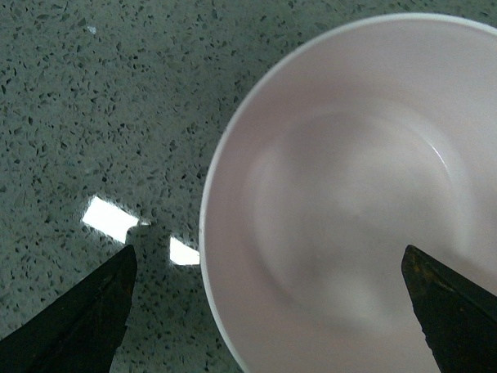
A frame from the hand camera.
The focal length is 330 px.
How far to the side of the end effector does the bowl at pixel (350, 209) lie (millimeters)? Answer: 38 to the right
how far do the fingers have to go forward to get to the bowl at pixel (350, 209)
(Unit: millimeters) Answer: 32
